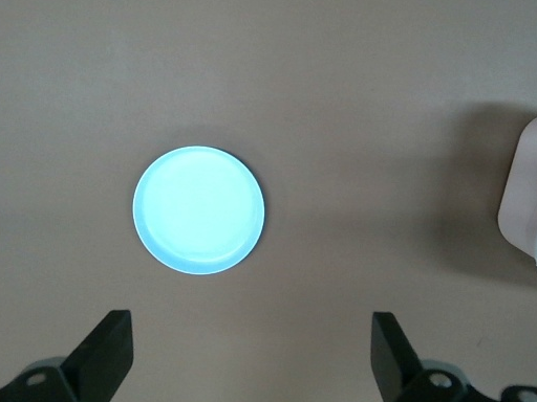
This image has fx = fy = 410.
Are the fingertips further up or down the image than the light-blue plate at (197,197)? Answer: down
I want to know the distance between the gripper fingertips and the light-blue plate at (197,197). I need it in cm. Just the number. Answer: 44
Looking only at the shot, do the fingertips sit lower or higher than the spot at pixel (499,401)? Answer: higher
